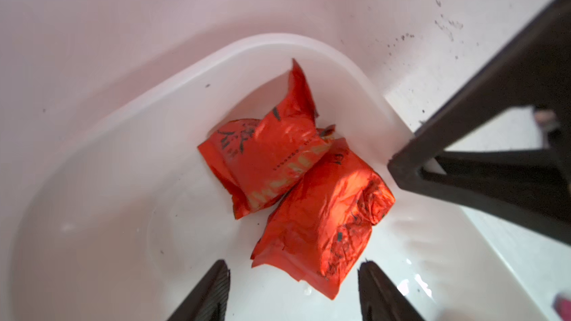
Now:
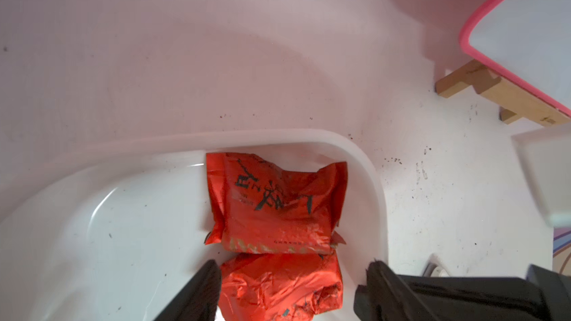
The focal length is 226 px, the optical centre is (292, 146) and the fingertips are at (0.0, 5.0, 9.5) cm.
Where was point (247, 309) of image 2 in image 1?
[300, 253]
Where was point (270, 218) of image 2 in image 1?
[256, 151]
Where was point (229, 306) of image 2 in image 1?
[290, 260]
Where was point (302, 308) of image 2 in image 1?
[354, 223]
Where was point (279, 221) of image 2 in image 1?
[263, 147]
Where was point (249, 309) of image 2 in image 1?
[301, 252]
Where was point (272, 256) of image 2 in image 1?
[294, 191]
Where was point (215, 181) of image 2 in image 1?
[215, 163]
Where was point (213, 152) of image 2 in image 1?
[202, 142]
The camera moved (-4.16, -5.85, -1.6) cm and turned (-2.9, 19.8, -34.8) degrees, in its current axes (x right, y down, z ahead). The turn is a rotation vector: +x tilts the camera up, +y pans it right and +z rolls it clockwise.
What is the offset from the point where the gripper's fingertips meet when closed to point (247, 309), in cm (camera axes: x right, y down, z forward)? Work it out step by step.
In image 1: (300, 253)
Lens distortion: small
Corrected for the turn = (300, 253) rotated by (2.9, -19.8, 34.8) degrees = (159, 210)
Shift in y = 210 − 309 = -99 px
Pixels from centre = 210 − 146 = 64 px
Depth = (focal length × move down − pixels from centre × move ahead) / shift = (226 × (-5.85) − 64 × (-1.6)) / (-99) = (-1322.1 − (-102.4)) / (-99) = -1219.7 / (-99) = 12.3 cm
Right of the camera ≈ -2.4 cm
Down from the camera ≈ 8.3 cm
Offset = (right, down, depth) − fingertips = (-2.4, 8.3, 12.3) − (0.0, 5.0, 9.5) = (-2.4, 3.3, 2.8) cm
Between the fingers? no
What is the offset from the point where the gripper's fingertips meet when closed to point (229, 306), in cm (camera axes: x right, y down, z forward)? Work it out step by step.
In image 1: (290, 260)
Lens distortion: small
Corrected for the turn = (290, 260) rotated by (2.9, -19.8, 34.8) degrees = (144, 211)
Shift in y = 211 − 306 = -95 px
Pixels from centre = 211 − 146 = 65 px
Depth = (focal length × move down − pixels from centre × move ahead) / shift = (226 × (-5.85) − 65 × (-1.6)) / (-95) = (-1322.1 − (-104)) / (-95) = -1218.1 / (-95) = 12.8 cm
Right of the camera ≈ -3.5 cm
Down from the camera ≈ 8.5 cm
Offset = (right, down, depth) − fingertips = (-3.5, 8.5, 12.8) − (0.0, 5.0, 9.5) = (-3.5, 3.5, 3.3) cm
Between the fingers? no
